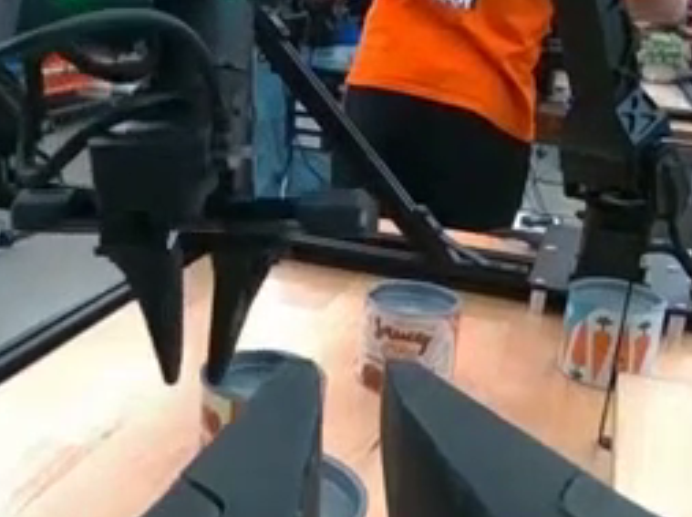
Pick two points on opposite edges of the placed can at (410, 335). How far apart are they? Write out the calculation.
Physical size ≈ 5.8 cm
Edges: (365, 335), (455, 335)
Apparent size = 455 - 365 = 90 px
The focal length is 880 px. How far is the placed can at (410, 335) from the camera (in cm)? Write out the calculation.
Depth = focal length · physical size / apparent size = 880 · 5.8 / 90 = 56.7 cm
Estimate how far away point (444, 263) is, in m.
0.76
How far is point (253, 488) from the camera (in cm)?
6.9
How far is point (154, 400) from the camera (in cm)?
52.7
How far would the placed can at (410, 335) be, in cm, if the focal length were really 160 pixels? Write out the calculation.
Depth = focal length · physical size / apparent size = 160 · 5.8 / 90 = 10.3 cm
